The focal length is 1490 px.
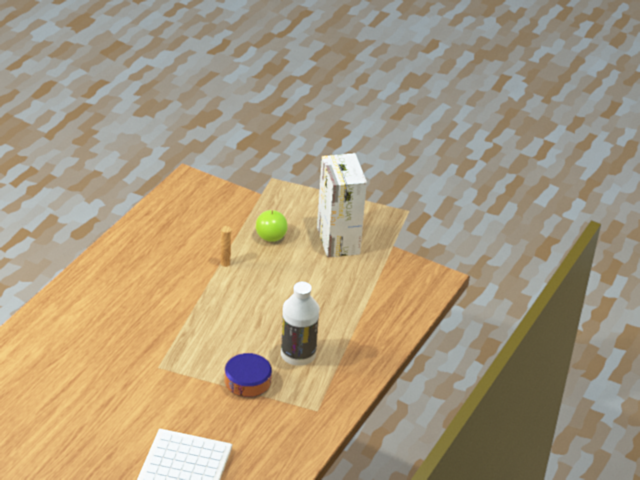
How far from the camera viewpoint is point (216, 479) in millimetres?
2479

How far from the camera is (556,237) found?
13.477 feet

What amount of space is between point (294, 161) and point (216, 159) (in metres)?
0.226

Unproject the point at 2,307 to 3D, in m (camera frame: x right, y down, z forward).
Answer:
(-0.802, 0.171, 3.764)

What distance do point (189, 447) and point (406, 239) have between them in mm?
1643

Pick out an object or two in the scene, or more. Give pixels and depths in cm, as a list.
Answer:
- can [248, 374]: 264.5 cm
- box [341, 205]: 288.3 cm

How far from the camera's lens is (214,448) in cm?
252.8

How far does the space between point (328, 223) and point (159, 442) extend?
0.613m

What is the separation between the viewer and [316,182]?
4.243 metres

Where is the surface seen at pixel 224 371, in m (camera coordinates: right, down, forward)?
(-0.171, 0.235, 2.659)

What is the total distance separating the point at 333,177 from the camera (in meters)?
2.866

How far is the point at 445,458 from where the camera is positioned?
2.284m

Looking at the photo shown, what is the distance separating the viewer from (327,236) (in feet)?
9.649

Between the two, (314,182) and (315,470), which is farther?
(314,182)

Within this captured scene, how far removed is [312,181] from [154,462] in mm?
1848

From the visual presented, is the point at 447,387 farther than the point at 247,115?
No

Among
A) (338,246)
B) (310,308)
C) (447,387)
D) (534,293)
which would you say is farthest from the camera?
(534,293)

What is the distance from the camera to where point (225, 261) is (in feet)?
9.562
